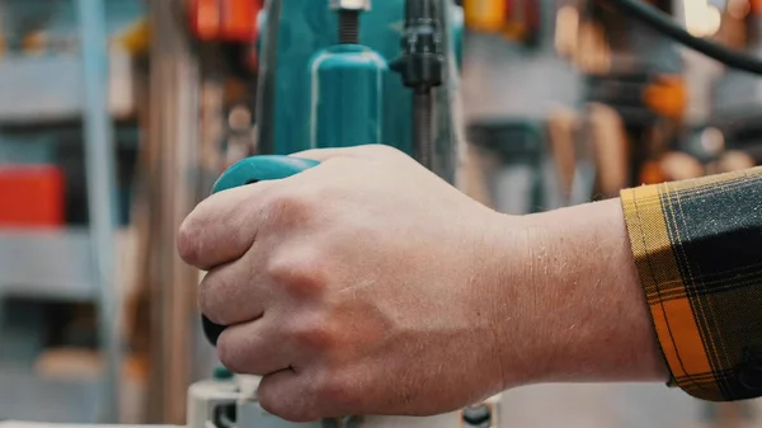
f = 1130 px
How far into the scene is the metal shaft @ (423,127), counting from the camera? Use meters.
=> 0.495
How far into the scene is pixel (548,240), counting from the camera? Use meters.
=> 0.443
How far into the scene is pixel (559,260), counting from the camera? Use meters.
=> 0.438
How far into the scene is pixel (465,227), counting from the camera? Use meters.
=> 0.439
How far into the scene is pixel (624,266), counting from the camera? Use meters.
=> 0.437
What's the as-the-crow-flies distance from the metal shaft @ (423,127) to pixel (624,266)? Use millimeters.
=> 112
